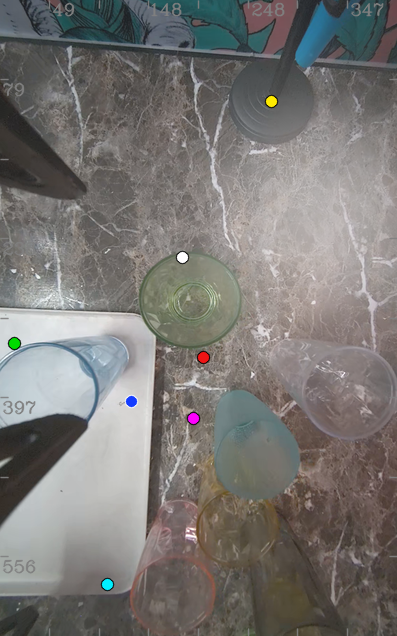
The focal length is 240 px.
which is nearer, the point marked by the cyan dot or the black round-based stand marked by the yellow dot black round-based stand marked by the yellow dot
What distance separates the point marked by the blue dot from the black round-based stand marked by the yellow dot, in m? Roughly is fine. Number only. 0.45
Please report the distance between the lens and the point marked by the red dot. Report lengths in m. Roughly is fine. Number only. 0.35
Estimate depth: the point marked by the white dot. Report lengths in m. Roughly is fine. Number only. 0.21
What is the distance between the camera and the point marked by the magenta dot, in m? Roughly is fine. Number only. 0.35
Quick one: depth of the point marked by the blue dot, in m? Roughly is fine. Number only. 0.35
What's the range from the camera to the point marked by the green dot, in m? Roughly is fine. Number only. 0.34
